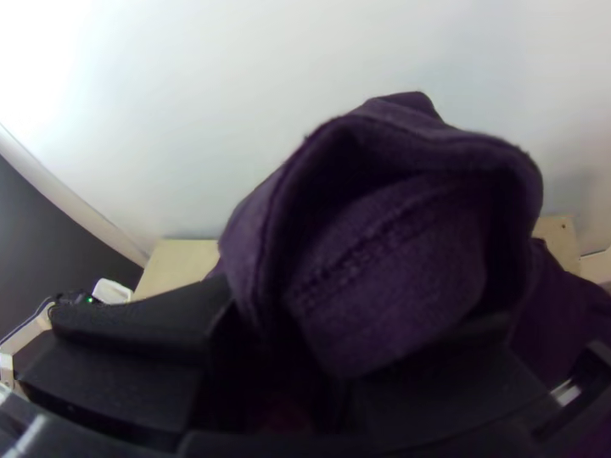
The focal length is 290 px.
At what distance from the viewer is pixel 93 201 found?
97.1 cm

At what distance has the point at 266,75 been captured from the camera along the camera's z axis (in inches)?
13.80

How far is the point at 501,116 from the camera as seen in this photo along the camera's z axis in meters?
0.298

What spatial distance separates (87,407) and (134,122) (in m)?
0.619

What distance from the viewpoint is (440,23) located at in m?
0.223

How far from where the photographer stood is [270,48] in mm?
310

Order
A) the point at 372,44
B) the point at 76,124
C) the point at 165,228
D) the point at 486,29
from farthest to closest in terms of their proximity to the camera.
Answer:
the point at 165,228 → the point at 76,124 → the point at 372,44 → the point at 486,29

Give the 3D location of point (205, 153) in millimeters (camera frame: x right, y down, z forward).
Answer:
(-196, -146, 537)

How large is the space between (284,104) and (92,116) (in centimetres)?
48.3

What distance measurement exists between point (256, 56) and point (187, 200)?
496 mm

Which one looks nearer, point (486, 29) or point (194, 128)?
point (486, 29)

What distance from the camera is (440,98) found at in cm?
31.3

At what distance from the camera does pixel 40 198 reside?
1183 mm

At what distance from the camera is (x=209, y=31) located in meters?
0.298

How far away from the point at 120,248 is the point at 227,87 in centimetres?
150.8

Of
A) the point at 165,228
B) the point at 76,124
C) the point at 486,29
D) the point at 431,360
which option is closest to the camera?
the point at 431,360

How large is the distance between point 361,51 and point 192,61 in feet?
0.793

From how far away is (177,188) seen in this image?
2.253 ft

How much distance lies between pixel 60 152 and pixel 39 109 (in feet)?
0.672

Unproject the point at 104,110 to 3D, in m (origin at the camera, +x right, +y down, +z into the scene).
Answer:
(-0.434, -0.246, 0.482)

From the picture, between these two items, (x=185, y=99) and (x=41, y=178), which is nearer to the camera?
(x=185, y=99)

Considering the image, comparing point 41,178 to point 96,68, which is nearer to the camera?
point 96,68

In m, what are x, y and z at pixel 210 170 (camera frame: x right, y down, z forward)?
(-0.199, -0.120, 0.582)
